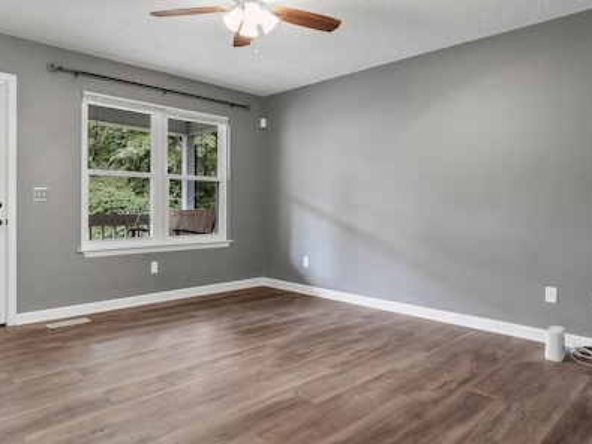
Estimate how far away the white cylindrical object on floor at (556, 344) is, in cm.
310.4
